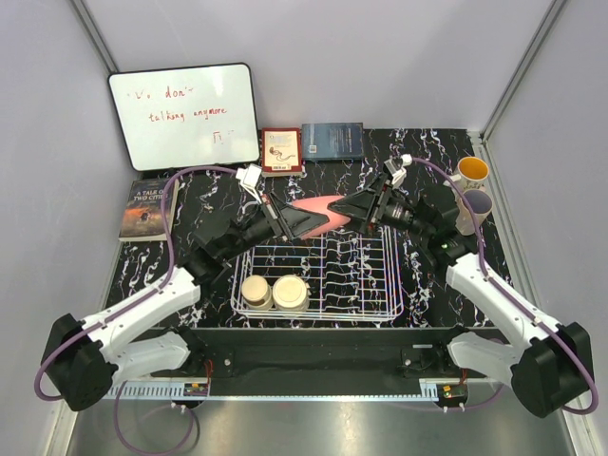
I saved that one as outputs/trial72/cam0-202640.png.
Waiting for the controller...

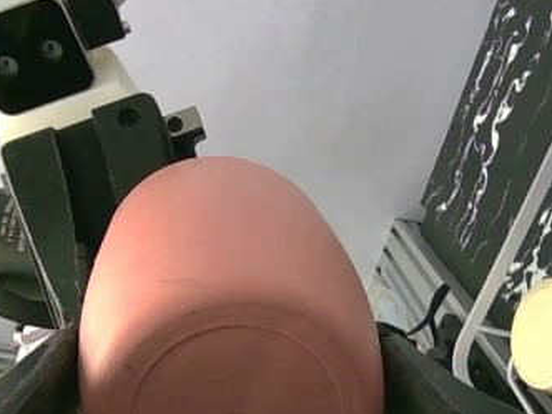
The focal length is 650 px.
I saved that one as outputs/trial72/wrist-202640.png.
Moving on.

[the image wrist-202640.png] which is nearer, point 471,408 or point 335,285 point 471,408
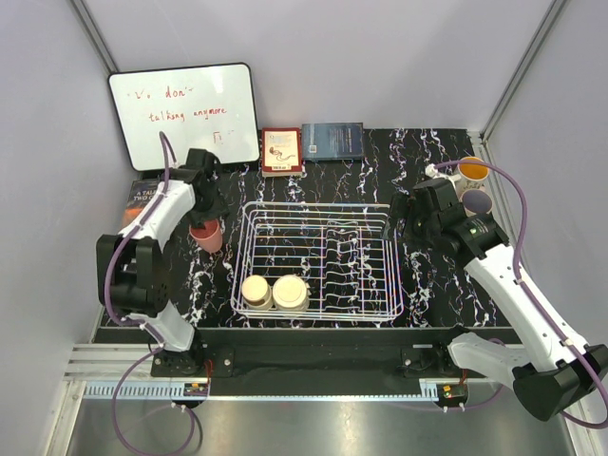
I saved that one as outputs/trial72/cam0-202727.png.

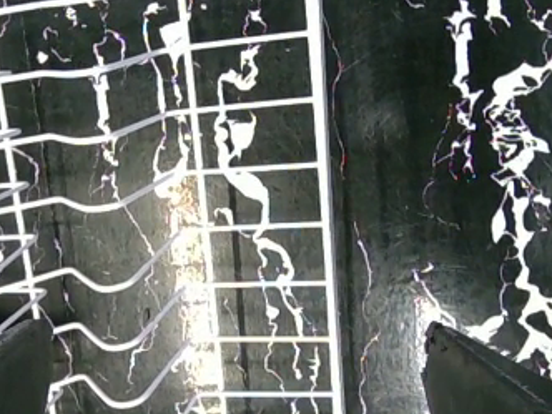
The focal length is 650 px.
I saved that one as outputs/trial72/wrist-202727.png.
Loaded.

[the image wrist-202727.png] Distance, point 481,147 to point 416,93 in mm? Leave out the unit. 41
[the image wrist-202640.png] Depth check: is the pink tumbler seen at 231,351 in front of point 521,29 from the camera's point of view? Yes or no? Yes.
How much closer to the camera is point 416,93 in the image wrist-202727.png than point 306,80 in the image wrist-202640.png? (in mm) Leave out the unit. 437
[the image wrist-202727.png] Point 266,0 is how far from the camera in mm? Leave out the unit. 338
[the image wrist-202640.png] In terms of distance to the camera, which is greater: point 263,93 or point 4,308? point 263,93
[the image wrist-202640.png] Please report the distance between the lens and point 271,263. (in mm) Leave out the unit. 114
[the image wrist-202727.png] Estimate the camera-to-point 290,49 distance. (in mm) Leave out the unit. 339
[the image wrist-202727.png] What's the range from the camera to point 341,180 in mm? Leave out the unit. 341
